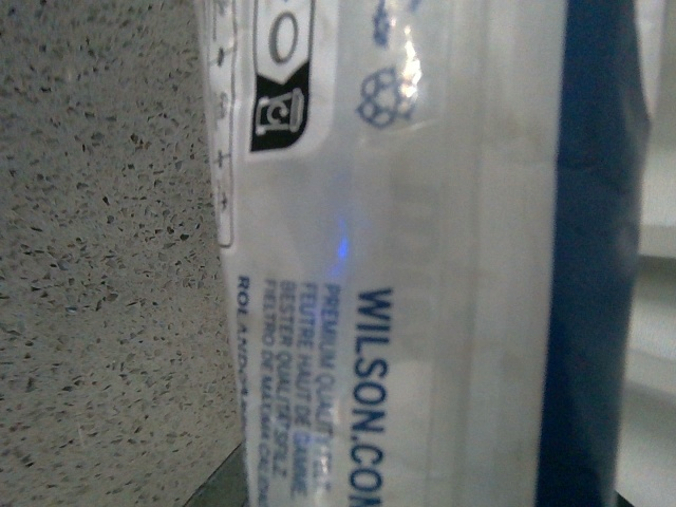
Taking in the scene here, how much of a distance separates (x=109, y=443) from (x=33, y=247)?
7.2 centimetres

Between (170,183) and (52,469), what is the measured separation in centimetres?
10.2

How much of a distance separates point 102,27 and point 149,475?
0.507 ft

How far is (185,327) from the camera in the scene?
15.6 cm

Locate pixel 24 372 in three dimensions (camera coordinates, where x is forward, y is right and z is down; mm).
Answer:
(128, -97, 35)

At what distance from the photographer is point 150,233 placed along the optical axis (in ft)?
0.475

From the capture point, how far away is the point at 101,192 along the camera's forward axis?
134 mm

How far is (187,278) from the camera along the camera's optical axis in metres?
0.154

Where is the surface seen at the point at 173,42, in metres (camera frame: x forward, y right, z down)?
(0.143, -0.056, -0.074)

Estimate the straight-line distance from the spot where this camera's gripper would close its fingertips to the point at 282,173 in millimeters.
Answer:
56

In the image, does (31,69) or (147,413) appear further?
(147,413)

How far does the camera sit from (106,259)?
0.452ft

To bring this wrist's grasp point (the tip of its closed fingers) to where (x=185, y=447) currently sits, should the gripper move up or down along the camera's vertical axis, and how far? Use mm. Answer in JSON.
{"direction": "down", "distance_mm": 51}

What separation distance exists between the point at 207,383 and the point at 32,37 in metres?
0.127

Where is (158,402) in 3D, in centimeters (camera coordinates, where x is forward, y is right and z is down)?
(15.4, -6.6, 5.3)

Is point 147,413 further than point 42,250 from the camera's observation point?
Yes

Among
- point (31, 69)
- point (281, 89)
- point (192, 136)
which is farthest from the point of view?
point (192, 136)

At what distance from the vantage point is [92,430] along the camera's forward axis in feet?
0.464

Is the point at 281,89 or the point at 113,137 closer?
the point at 281,89

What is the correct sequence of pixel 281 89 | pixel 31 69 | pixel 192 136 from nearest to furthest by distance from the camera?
pixel 281 89
pixel 31 69
pixel 192 136

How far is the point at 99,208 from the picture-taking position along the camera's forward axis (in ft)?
0.442

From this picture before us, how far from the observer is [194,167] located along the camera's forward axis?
0.151 metres

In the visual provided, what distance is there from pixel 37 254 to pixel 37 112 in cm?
4.2

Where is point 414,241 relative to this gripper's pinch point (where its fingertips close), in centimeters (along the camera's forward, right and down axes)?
(-4.5, 0.2, -2.5)

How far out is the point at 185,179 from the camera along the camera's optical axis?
0.491 feet

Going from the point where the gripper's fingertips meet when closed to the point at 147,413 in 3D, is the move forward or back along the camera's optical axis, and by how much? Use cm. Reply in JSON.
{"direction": "forward", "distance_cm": 5.1}
